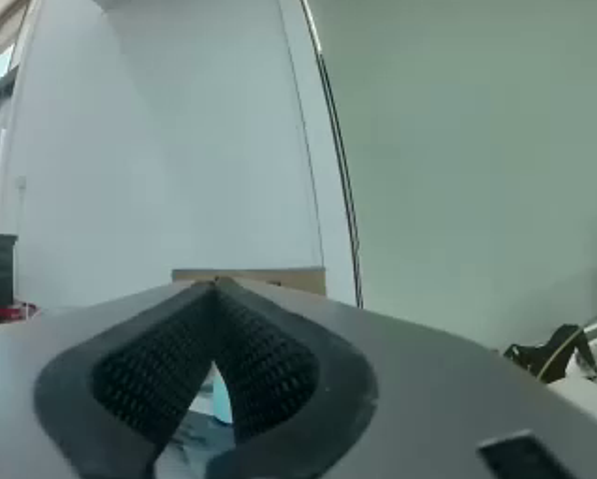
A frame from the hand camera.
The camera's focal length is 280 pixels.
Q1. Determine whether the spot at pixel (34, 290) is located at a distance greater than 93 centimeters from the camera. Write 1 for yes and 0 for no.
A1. 1

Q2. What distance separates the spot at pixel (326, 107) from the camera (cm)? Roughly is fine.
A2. Approximately 101 centimeters.

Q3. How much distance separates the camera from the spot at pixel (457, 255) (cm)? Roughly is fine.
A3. 119 centimeters from the camera.

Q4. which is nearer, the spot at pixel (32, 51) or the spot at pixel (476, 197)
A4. Should be the spot at pixel (476, 197).

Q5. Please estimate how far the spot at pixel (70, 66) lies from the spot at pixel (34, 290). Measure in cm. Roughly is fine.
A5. Estimated: 165 centimeters.

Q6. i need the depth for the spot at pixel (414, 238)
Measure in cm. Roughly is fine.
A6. I'd say 121 centimeters.

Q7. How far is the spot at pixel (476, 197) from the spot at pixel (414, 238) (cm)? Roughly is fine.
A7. About 31 centimeters, straight-line.

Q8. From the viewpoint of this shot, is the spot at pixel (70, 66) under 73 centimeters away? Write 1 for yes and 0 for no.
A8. 0

